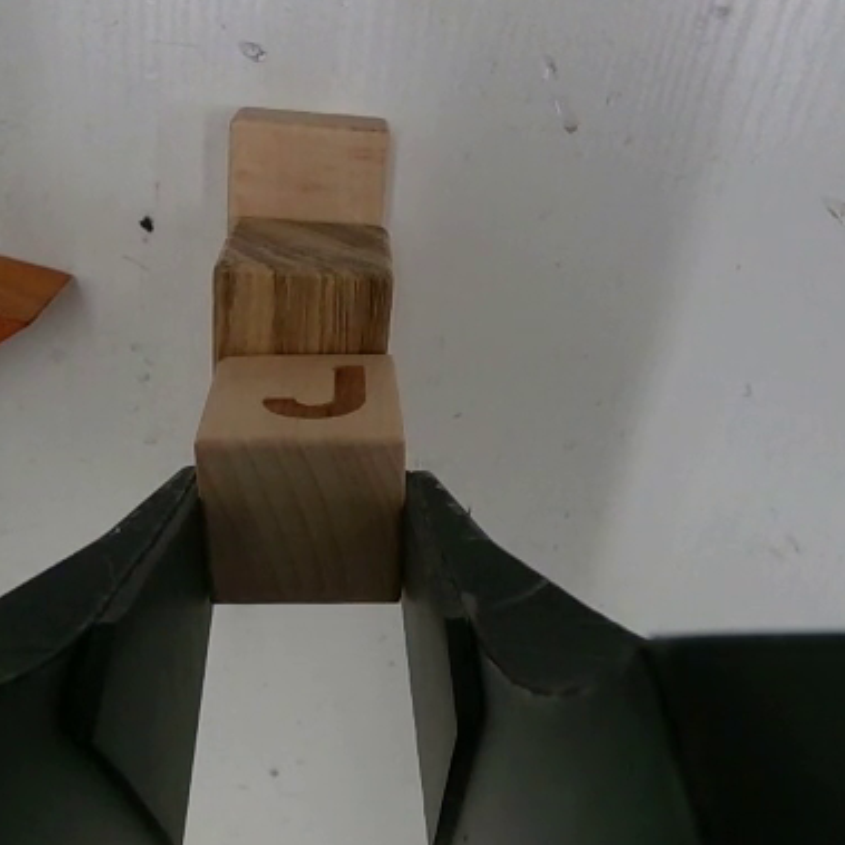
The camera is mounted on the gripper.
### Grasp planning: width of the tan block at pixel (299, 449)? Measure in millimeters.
The tan block at pixel (299, 449) is approximately 29 mm in width.

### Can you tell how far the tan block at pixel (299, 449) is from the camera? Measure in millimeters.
The distance between the lens and the tan block at pixel (299, 449) is 122 mm.

